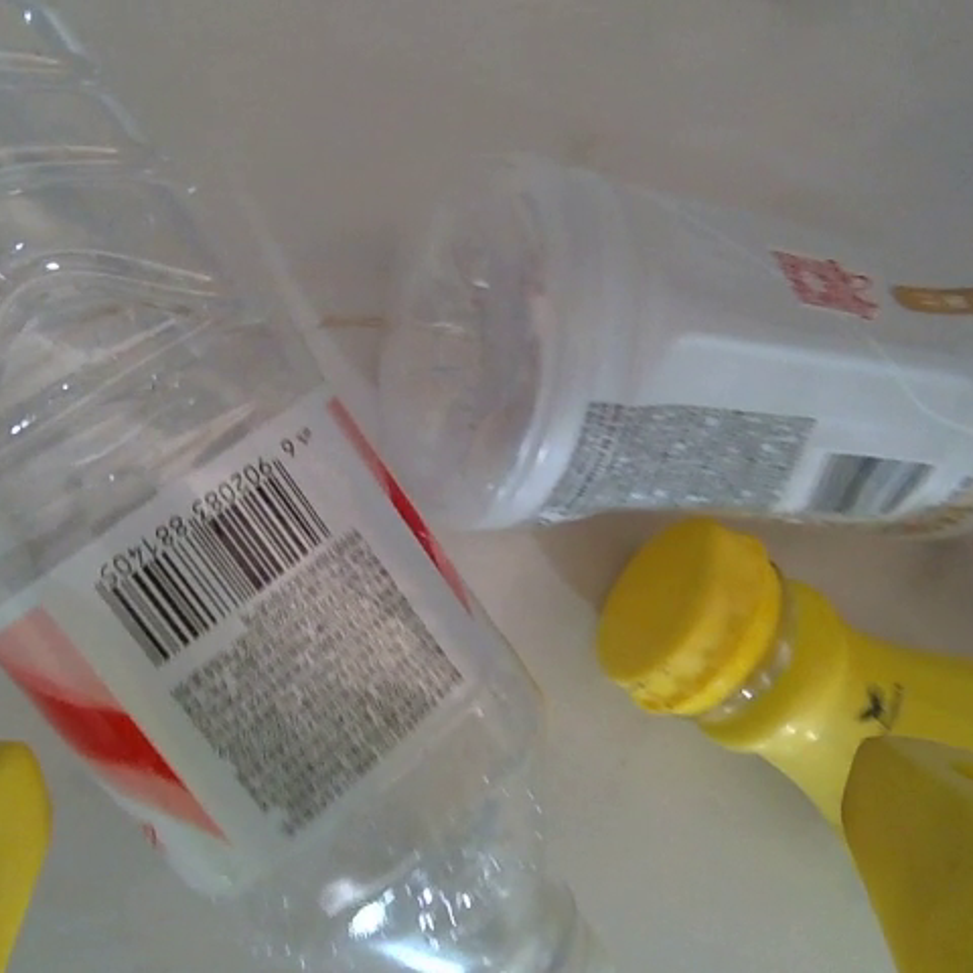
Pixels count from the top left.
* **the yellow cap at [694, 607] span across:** 4.1 cm
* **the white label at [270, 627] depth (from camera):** 10.4 cm
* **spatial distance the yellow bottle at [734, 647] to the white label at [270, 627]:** 9.8 cm
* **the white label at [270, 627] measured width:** 5.5 cm
